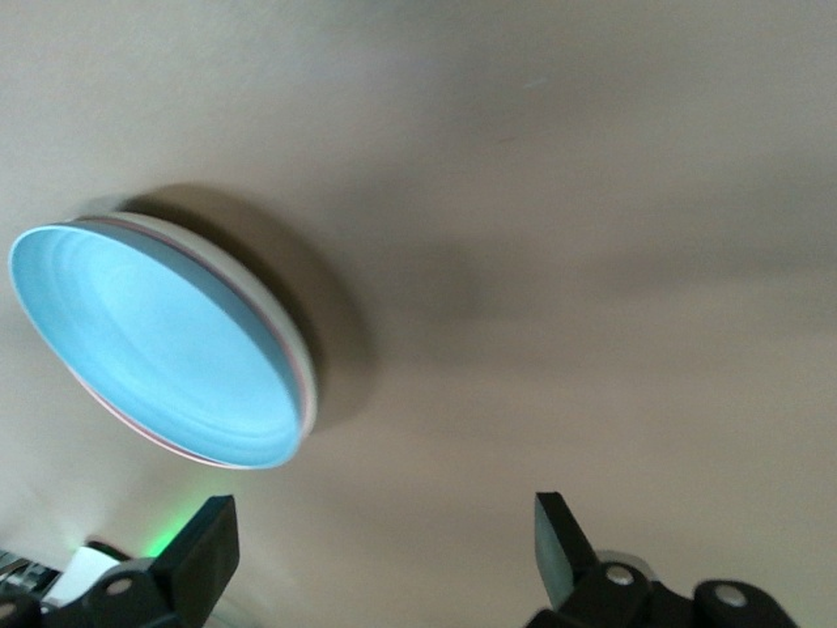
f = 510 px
Question: From the wrist camera view, how far is the blue plate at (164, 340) from the fingertips?
A) 7 cm
B) 26 cm
C) 14 cm
Answer: B) 26 cm

